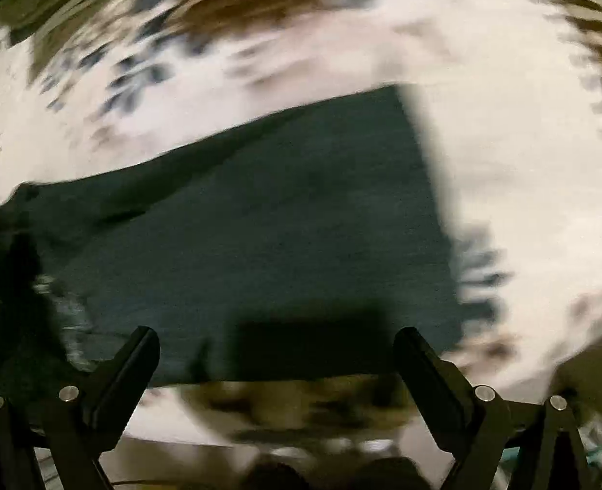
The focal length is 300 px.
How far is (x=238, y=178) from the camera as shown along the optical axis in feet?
0.692

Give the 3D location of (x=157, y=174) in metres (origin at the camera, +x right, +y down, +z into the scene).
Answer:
(-0.120, -0.061, 0.228)

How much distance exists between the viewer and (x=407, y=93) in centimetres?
19.0

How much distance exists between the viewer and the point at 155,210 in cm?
22.7

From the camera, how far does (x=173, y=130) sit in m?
0.230

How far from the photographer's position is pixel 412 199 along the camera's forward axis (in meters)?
0.187

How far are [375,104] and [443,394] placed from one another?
18.5 centimetres

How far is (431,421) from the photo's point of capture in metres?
0.075

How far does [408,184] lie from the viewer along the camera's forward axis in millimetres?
187

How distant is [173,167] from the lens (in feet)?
0.738

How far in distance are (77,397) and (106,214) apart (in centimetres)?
23.8

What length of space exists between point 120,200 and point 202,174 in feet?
0.301

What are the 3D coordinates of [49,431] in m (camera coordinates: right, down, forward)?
(-0.052, 0.040, 0.037)
